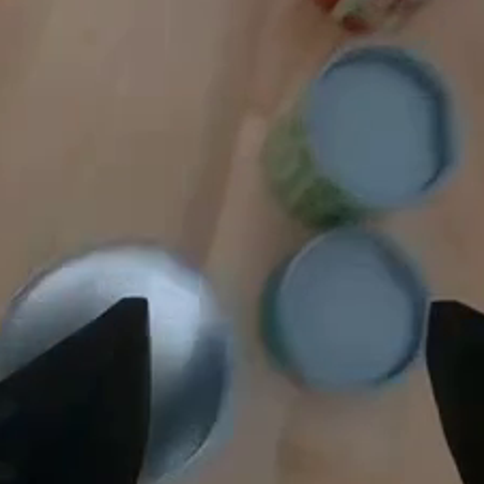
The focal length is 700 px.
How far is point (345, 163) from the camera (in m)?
0.265
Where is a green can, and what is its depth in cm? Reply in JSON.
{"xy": [358, 153], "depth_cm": 26.8}
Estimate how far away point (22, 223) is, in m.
0.282
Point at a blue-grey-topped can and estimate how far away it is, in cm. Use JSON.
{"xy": [345, 296], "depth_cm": 28.1}
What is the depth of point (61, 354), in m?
0.081
